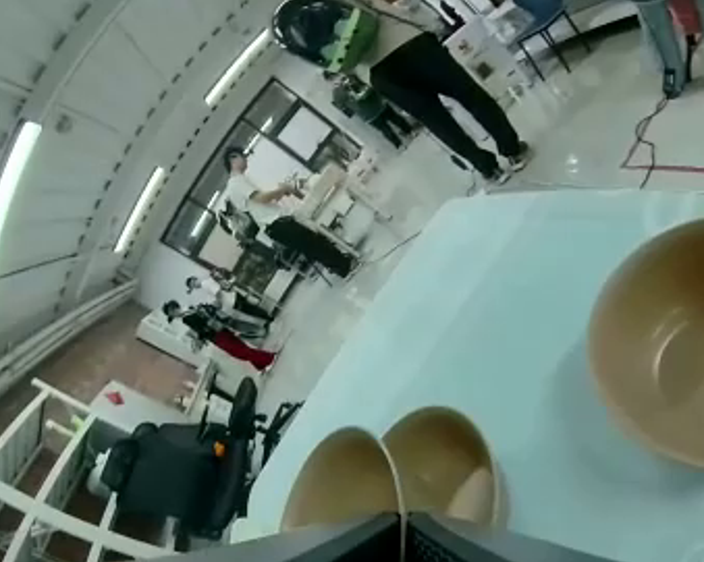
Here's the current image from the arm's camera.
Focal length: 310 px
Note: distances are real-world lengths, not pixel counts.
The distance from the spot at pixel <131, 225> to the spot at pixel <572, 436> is 5142 mm.
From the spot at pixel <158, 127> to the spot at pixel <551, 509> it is 4789 mm.
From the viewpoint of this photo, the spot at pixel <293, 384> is 2923 mm away.
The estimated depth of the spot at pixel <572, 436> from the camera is 140 mm.
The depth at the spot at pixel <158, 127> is 3651 mm.
